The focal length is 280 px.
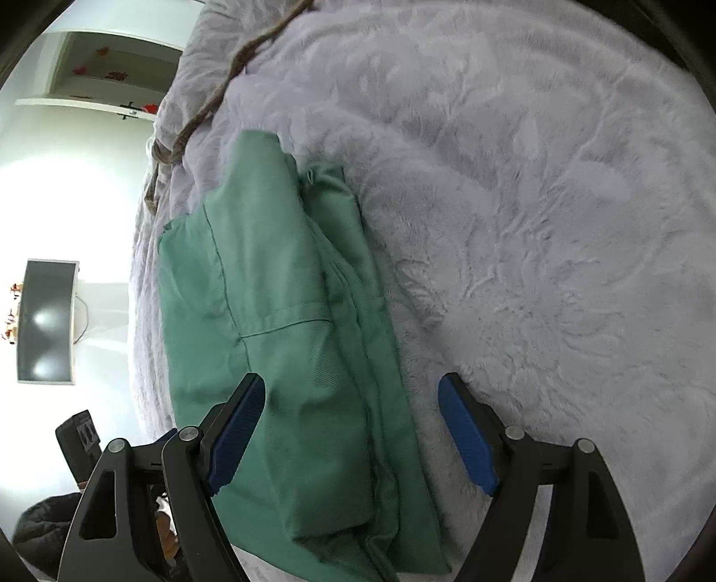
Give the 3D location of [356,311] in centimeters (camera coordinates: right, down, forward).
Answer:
(-0.1, 1.0, 13.2)

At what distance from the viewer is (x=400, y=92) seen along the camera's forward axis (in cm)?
14.4

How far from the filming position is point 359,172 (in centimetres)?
15.8

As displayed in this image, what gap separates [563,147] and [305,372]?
155 mm

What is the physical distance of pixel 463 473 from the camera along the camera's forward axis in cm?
10.1

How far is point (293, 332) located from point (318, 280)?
0.086 feet

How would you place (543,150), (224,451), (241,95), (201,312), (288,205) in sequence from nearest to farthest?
(224,451)
(543,150)
(288,205)
(201,312)
(241,95)

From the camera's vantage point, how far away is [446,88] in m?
0.124

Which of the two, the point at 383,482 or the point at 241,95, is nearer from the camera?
the point at 383,482

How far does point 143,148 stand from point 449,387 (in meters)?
2.455

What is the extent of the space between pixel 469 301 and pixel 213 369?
16.2cm

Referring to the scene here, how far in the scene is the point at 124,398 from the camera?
103.3 centimetres

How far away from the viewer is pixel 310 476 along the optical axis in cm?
10.0

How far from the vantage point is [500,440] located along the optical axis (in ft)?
0.222

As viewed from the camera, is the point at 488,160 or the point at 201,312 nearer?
the point at 488,160

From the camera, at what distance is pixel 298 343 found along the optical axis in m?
0.119

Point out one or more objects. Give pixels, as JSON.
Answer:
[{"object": "dark screen", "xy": [45, 320]}]

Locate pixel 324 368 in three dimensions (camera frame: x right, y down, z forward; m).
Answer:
(-0.014, 0.033, 0.113)
